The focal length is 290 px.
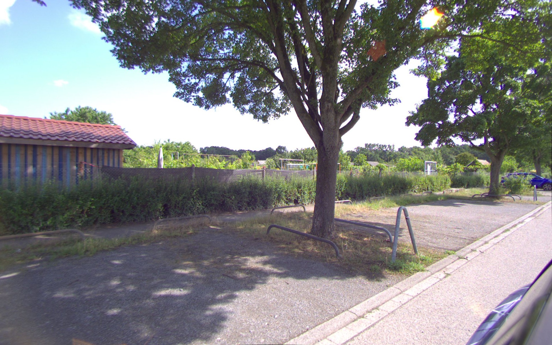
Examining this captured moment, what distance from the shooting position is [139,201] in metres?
8.02

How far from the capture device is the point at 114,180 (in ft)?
26.0

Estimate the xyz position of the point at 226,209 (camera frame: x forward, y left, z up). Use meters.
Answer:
(10.09, 1.60, -1.36)

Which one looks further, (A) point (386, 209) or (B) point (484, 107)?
(B) point (484, 107)

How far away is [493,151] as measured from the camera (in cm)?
1559

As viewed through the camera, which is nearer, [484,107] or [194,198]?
[194,198]

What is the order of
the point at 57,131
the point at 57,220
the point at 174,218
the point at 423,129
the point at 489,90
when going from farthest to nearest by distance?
the point at 423,129
the point at 489,90
the point at 57,131
the point at 174,218
the point at 57,220

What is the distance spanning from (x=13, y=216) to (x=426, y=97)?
17298 millimetres

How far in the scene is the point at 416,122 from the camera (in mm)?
19050

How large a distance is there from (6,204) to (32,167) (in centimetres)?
289

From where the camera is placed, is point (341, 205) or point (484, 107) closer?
point (341, 205)

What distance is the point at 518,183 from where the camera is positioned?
20.9 metres

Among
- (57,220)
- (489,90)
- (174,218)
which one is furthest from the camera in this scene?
(489,90)

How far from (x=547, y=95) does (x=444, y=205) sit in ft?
29.0

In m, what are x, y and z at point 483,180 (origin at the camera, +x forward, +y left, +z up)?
(30.34, -22.48, -1.14)

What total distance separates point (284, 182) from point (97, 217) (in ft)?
22.5

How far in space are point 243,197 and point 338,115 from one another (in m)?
5.76

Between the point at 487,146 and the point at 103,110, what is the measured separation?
44.0m

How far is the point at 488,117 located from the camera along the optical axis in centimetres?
1270

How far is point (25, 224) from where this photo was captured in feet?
20.8

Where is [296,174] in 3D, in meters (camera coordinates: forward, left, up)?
(13.10, -1.10, -0.24)

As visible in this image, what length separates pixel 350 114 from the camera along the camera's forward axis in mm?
6619

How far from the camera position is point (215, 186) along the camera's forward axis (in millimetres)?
9886
